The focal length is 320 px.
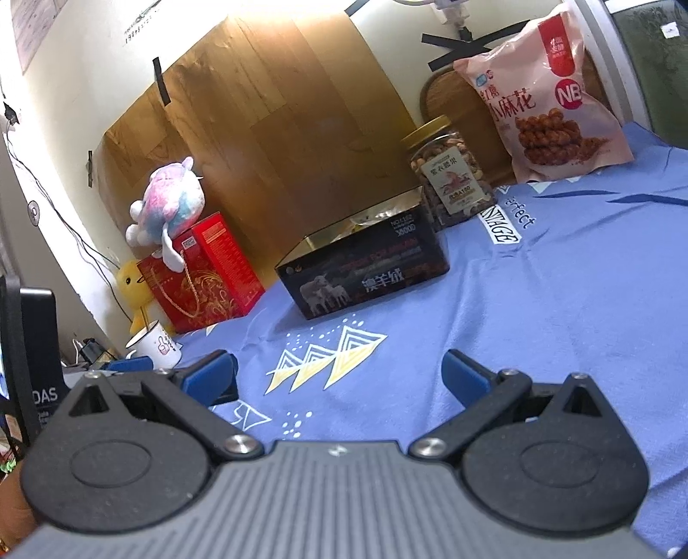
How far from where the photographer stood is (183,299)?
61.1cm

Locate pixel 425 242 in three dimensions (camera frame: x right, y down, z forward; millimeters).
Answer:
(98, -37, 338)

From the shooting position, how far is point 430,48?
16.99 inches

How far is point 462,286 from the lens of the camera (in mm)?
296

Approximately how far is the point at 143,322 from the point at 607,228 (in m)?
0.818

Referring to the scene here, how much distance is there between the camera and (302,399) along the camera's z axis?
285 millimetres

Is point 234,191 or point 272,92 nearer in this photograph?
point 272,92

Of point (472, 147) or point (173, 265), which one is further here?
point (173, 265)

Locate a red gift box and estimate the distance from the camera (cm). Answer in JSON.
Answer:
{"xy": [202, 275], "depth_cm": 57.6}

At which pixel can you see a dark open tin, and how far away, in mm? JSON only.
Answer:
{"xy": [365, 269], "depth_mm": 371}

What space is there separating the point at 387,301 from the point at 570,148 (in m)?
0.332

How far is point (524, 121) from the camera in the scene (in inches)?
14.17

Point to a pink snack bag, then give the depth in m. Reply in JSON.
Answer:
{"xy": [541, 99], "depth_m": 0.316}

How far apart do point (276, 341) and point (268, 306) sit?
12.9cm

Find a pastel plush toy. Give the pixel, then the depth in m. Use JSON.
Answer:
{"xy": [167, 207], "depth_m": 0.508}

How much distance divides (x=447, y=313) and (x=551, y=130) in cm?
30.6

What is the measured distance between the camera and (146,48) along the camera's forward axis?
0.492m

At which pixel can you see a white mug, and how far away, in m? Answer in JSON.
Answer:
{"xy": [157, 344], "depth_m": 0.522}

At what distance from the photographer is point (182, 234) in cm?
54.5

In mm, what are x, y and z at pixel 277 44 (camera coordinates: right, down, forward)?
(-101, -410, 456)

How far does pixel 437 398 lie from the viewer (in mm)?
201

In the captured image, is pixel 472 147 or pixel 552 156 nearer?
pixel 552 156
